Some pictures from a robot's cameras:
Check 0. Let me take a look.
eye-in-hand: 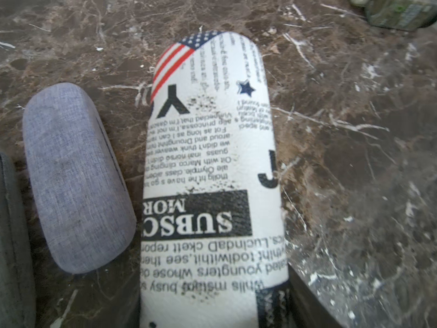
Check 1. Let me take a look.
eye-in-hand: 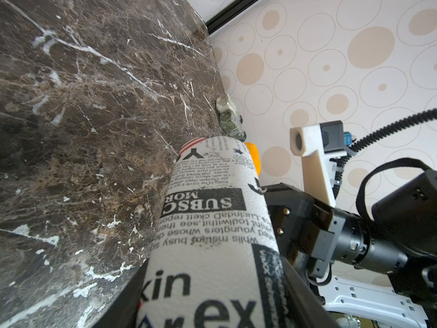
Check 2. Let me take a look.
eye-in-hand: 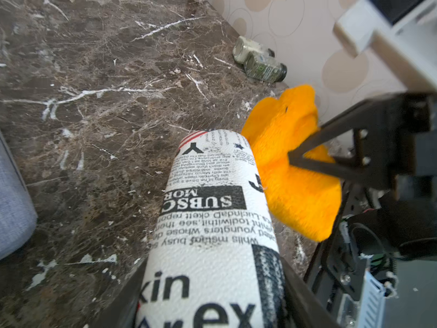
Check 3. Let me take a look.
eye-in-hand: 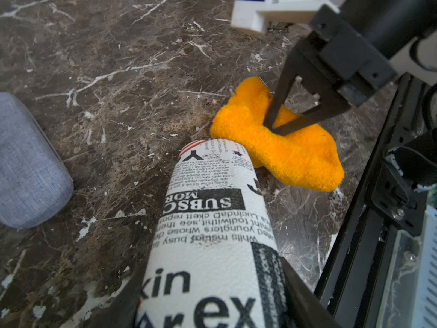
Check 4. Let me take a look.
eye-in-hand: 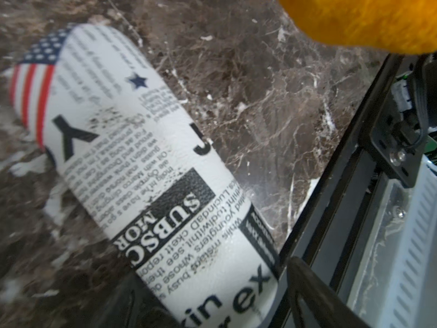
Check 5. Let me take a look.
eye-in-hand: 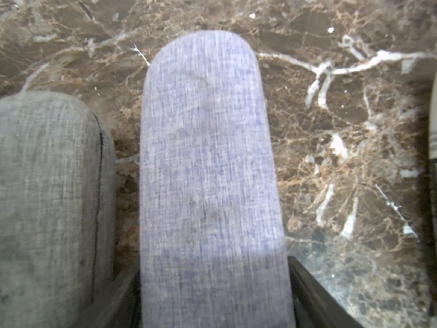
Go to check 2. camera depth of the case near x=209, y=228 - 2.9 inches.
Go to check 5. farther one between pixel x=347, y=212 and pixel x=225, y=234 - Pixel x=347, y=212.
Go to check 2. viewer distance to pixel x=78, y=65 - 10.8 inches.
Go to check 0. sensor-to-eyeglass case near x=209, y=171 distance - 2.9 inches.
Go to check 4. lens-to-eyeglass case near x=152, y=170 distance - 3.0 inches.
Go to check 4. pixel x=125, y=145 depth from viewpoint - 3.0 inches.
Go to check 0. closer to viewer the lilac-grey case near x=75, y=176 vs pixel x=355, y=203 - The lilac-grey case near x=75, y=176.
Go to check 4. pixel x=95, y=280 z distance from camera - 3.5 inches.
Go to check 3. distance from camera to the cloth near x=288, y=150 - 7.2 inches.
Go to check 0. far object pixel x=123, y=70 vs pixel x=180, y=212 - Pixel x=123, y=70.
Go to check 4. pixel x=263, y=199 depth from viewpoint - 5.3 inches.
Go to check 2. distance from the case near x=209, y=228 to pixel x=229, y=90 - 14.8 inches.
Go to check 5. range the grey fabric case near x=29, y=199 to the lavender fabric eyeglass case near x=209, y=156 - 2.8 inches.
